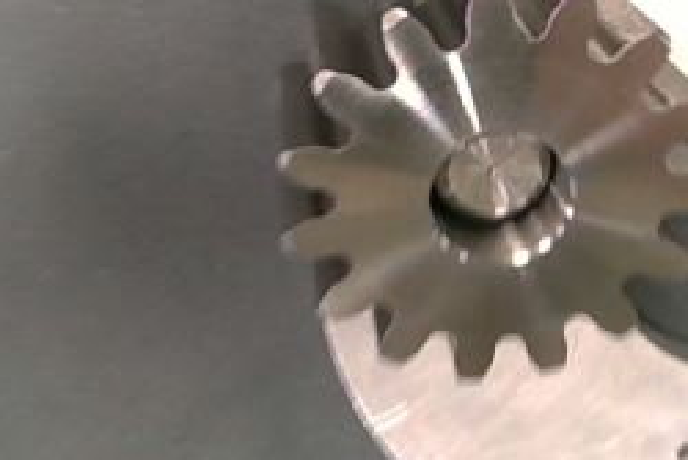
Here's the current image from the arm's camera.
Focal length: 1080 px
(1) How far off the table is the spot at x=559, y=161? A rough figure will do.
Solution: Its height is 35 millimetres.
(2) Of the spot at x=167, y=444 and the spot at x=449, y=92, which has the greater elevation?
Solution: It's the spot at x=449, y=92.
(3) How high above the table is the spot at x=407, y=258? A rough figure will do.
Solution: Its height is 38 millimetres.
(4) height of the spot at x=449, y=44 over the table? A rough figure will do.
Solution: It's 35 millimetres up.
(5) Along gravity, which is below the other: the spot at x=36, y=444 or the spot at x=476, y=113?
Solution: It's the spot at x=36, y=444.
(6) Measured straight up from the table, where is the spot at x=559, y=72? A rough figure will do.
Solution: It's 39 millimetres up.
